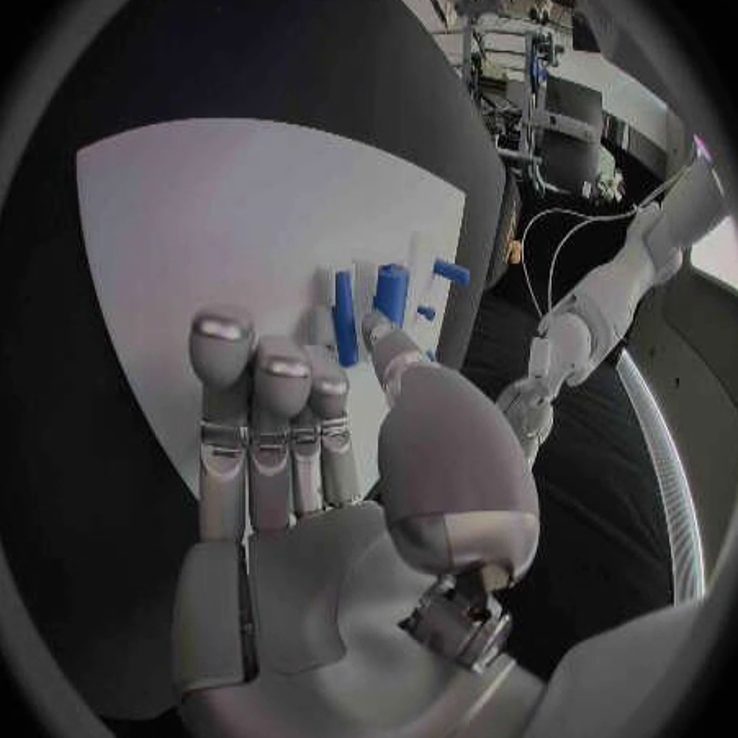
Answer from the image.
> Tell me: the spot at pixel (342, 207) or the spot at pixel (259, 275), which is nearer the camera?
the spot at pixel (259, 275)
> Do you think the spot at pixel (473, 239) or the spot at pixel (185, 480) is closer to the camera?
the spot at pixel (185, 480)
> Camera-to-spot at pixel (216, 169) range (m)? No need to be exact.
0.06 m
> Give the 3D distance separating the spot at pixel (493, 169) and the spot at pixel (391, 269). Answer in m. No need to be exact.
0.47 m
